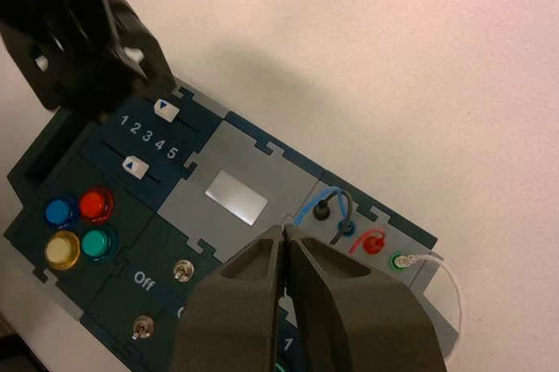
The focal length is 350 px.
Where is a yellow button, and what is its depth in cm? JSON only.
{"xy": [63, 251], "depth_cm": 29.2}
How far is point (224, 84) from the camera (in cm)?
41.1
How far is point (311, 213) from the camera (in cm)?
27.7
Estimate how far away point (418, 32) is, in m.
0.39
